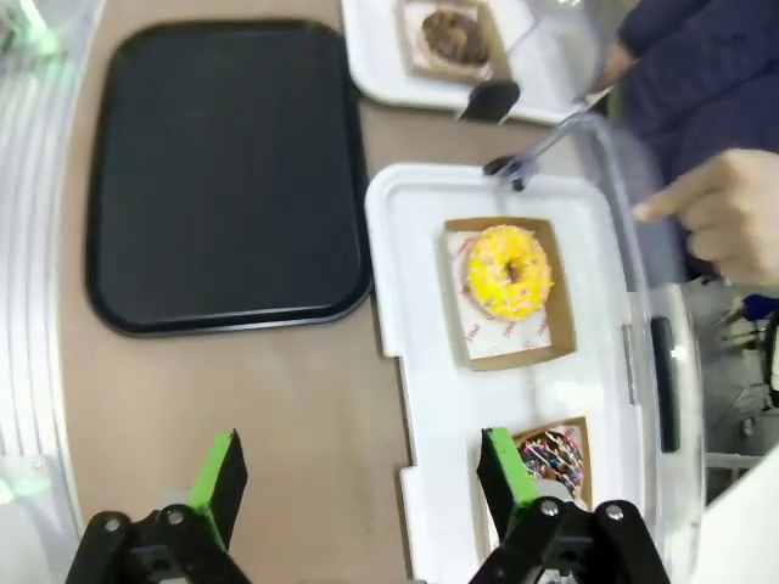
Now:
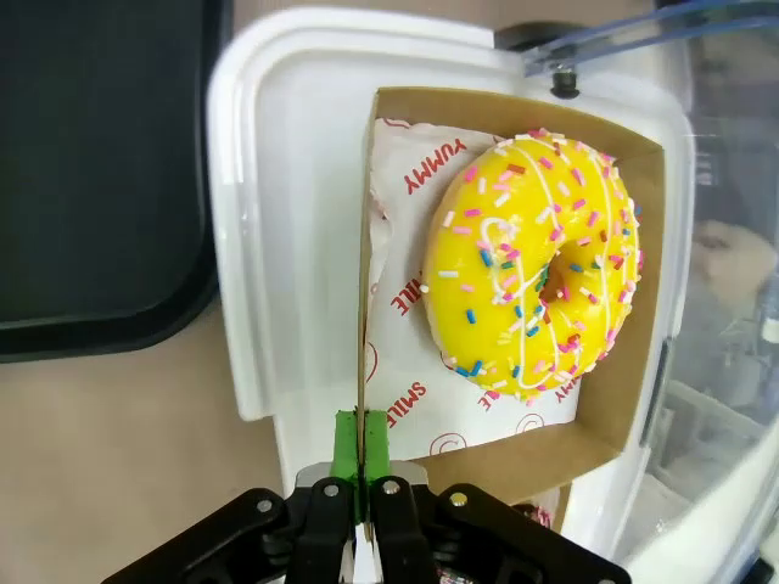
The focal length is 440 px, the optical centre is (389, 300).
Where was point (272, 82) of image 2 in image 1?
[389, 197]
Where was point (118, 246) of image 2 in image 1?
[317, 273]
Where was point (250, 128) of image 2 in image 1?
[384, 216]
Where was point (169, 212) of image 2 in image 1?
[344, 258]
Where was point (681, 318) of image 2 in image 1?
[627, 307]
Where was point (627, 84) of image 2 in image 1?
[554, 180]
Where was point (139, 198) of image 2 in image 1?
[328, 251]
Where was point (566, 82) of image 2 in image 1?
[517, 183]
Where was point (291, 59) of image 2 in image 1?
[397, 186]
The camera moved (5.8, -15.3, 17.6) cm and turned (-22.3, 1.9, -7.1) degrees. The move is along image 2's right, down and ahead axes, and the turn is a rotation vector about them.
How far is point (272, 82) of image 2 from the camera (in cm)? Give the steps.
Same point in image 1: (389, 197)
Lens distortion: too large to triangulate
Depth ≈ 16.2 cm
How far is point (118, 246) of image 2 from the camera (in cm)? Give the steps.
Same point in image 1: (317, 273)
Lens distortion: too large to triangulate
Depth ≈ 17.1 cm
